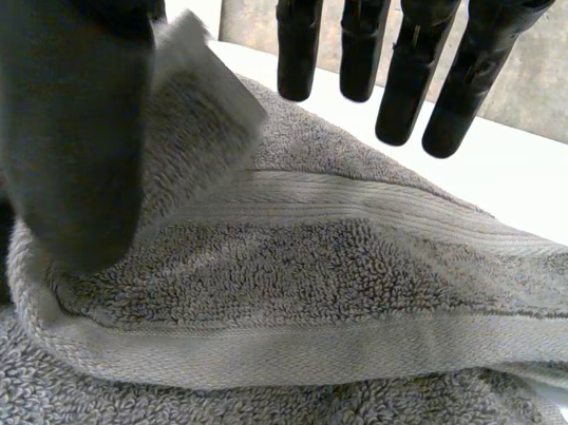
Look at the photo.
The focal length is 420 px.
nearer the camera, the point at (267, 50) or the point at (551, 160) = point at (551, 160)
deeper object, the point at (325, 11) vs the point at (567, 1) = point at (325, 11)
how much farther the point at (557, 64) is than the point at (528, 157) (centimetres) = 8
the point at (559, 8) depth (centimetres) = 53
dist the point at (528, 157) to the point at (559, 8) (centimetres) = 23
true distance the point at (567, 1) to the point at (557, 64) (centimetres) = 8
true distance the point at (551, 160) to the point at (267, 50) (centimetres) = 57
